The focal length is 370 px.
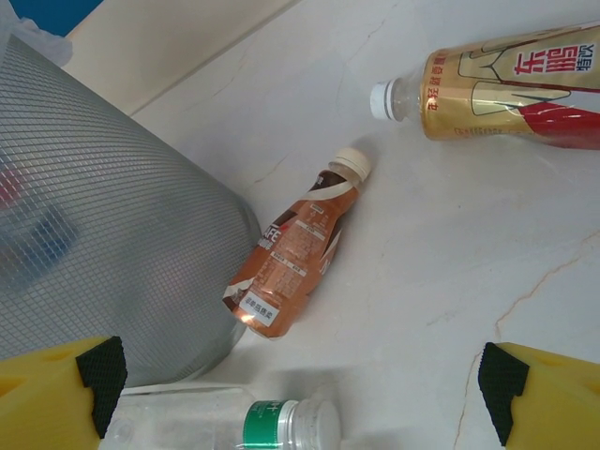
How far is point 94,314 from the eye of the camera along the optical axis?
0.217 m

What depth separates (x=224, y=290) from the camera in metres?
0.306

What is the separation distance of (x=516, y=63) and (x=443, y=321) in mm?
169

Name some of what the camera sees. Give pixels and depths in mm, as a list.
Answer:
- golden bottle (525, 84): 213 mm
- brown bottle (286, 263): 272 mm

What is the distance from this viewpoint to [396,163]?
0.311 metres

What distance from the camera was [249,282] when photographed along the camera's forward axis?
275mm

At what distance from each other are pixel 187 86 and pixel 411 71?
33.4 cm

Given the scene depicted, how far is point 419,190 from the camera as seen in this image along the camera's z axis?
0.959ft

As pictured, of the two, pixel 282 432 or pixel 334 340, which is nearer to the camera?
pixel 282 432

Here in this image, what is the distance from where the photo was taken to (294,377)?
11.67 inches

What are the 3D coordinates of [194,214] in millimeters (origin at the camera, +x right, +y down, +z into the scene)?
(-80, -8, 284)

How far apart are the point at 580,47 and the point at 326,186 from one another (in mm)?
177

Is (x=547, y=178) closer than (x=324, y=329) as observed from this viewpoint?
Yes

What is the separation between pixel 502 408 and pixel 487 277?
7.10 inches

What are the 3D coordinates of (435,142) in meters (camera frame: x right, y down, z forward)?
(0.111, -0.067, 0.298)

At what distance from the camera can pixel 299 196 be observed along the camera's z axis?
35.5 centimetres

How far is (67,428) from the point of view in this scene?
7.3 centimetres

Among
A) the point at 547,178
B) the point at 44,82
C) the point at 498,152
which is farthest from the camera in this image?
the point at 498,152
